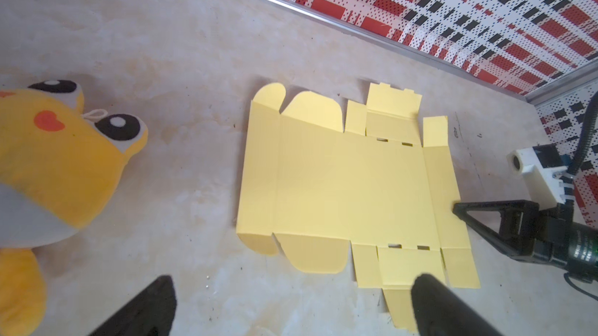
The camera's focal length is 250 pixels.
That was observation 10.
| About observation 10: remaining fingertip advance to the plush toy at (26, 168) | 6 cm |
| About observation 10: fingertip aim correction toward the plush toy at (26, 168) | left by 15 cm, then up by 1 cm |
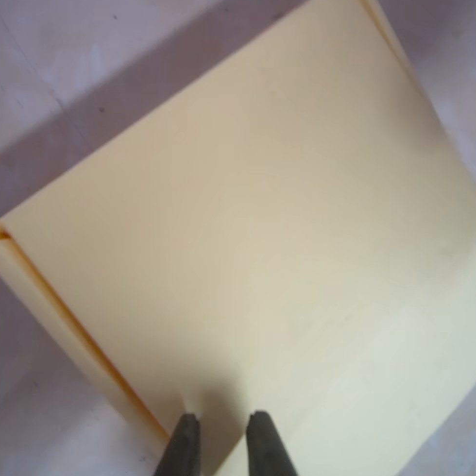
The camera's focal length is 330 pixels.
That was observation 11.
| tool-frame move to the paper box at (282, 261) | right by 2 cm, then up by 4 cm, then forward by 3 cm |
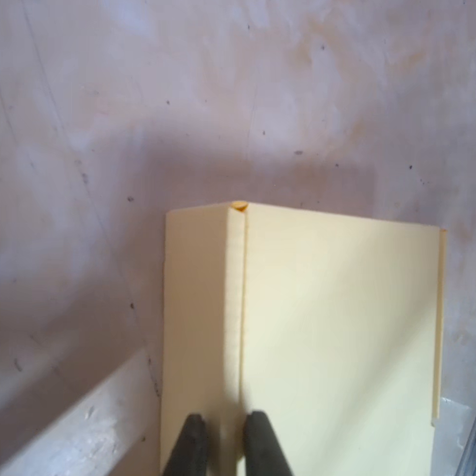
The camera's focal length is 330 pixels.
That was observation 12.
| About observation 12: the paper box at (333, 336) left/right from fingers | right by 4 cm |
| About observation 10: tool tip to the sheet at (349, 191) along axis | 21 cm |
